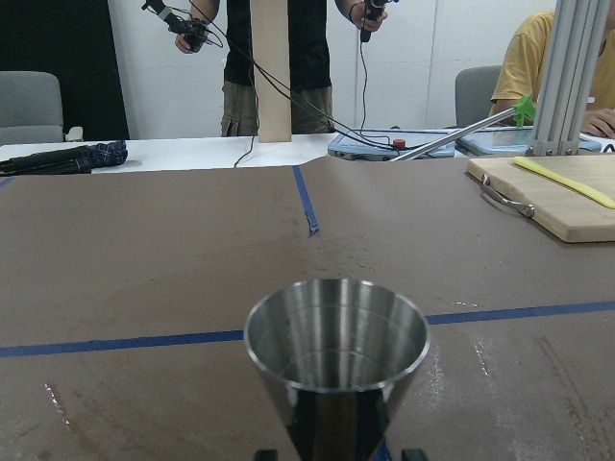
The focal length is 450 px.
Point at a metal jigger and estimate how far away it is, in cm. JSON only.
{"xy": [336, 346], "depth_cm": 18.2}
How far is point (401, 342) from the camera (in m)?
0.170
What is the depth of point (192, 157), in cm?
112.0
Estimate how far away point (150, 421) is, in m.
0.234
